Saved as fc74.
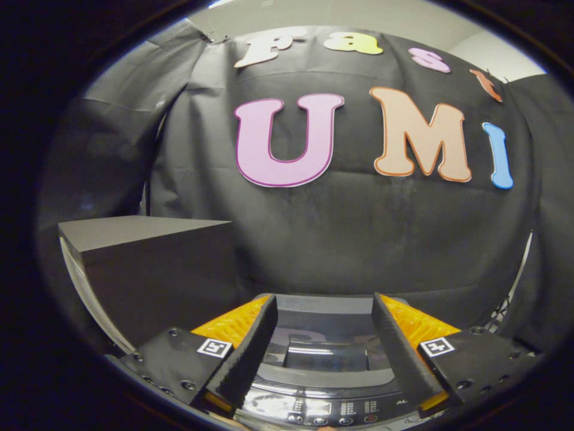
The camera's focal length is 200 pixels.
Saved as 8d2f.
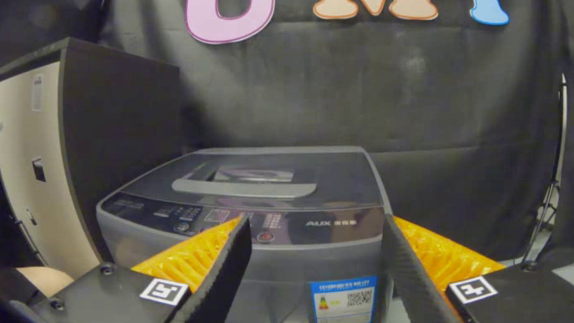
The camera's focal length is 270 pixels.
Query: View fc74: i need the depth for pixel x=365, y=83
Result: 36.1 centimeters
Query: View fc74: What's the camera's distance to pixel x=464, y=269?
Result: 33.0 centimeters
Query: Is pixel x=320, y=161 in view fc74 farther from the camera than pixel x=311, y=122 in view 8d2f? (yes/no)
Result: No
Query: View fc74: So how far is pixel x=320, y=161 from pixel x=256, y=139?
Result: 16.6 centimeters
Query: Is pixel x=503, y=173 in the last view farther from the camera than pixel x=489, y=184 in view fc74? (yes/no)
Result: Yes
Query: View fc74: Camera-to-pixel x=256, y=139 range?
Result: 43.2 centimeters
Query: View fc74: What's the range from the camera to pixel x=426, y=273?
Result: 36.1 centimeters
